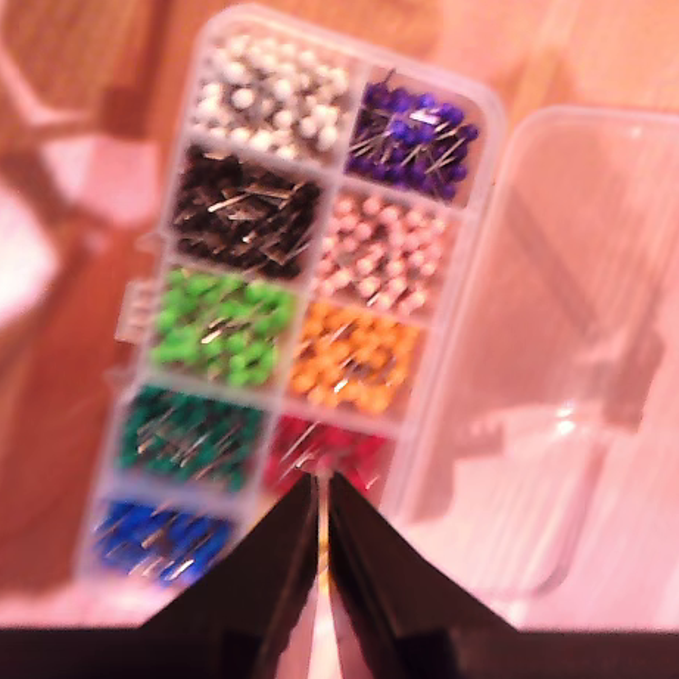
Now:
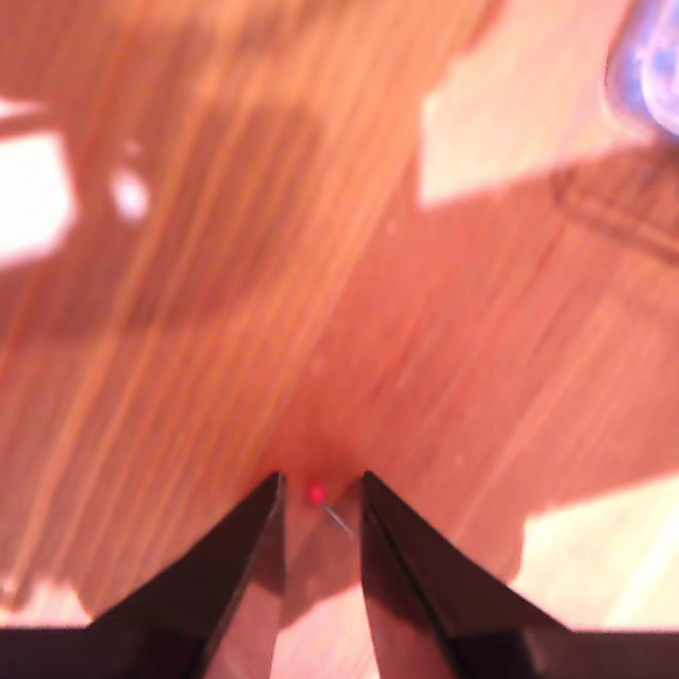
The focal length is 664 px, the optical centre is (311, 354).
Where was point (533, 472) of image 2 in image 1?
out of view
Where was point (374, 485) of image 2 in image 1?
on the gripper
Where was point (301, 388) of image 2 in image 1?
out of view
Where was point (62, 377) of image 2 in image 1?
out of view
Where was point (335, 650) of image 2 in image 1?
out of view
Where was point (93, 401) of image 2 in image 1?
out of view
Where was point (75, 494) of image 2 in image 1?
out of view
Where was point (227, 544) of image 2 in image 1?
on the gripper
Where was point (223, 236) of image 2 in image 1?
out of view
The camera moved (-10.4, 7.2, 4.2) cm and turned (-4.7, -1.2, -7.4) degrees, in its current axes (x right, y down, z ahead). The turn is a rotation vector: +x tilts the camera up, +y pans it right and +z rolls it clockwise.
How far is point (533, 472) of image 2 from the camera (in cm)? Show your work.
In image 1: out of view, so can't triangulate
Depth by eye ≈ 13.7 cm
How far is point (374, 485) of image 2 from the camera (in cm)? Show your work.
In image 1: it moves with the camera, so can't triangulate
Depth by eye ≈ 12.3 cm
